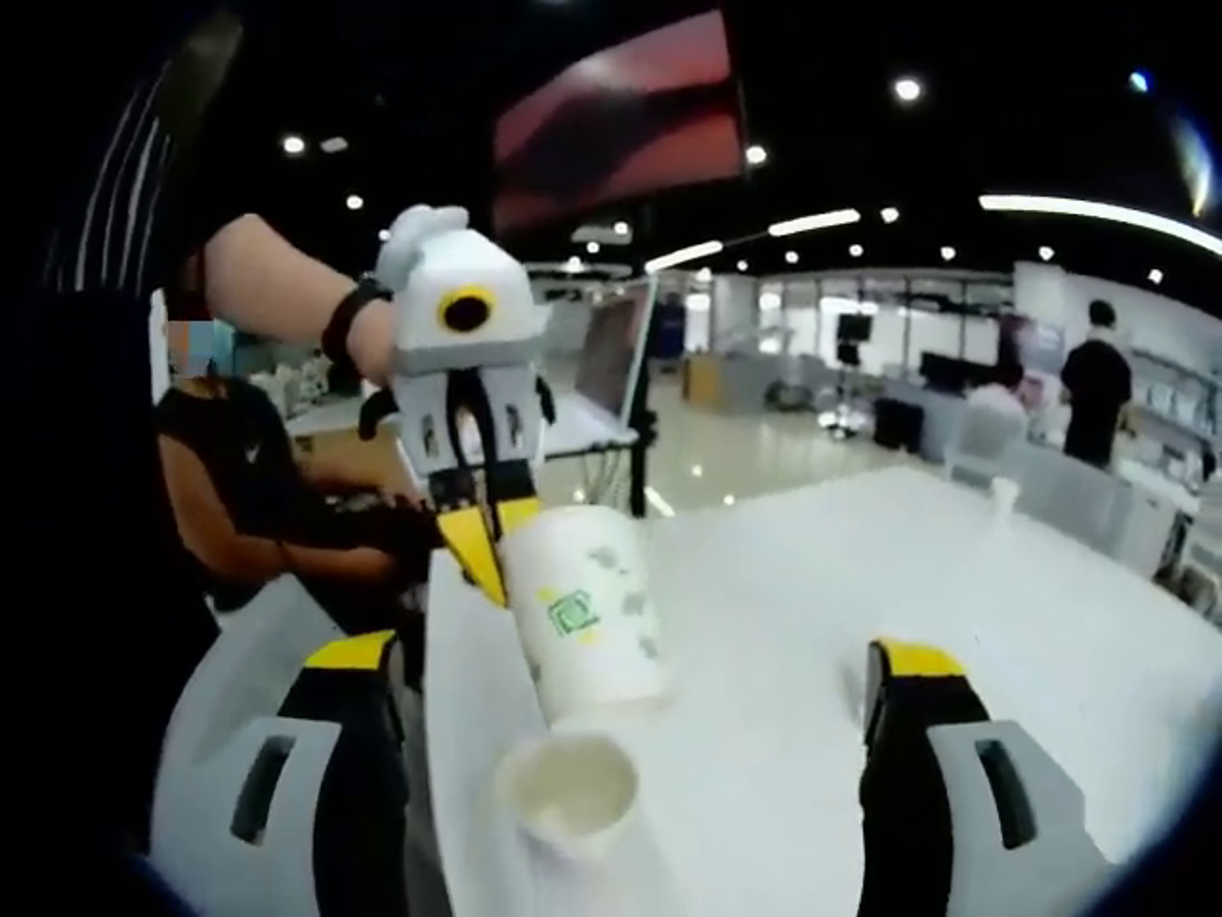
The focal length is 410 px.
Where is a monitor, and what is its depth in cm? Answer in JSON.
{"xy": [617, 335], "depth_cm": 65.8}
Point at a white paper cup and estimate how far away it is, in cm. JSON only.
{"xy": [575, 562], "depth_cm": 14.9}
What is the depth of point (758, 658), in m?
0.374
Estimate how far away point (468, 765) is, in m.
0.242
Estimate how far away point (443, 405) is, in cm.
19.4
